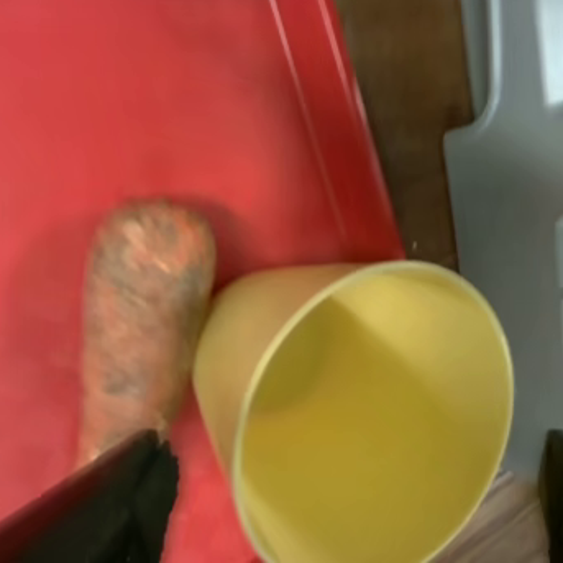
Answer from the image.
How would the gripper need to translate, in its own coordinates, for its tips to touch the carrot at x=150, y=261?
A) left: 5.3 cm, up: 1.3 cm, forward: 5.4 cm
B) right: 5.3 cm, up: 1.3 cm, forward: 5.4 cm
A)
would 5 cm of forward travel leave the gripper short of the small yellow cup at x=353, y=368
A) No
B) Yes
B)
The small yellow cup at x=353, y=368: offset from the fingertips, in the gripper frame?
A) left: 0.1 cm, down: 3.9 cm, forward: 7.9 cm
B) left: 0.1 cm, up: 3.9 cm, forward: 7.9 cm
A)
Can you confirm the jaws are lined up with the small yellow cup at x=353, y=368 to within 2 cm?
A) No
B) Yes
A)
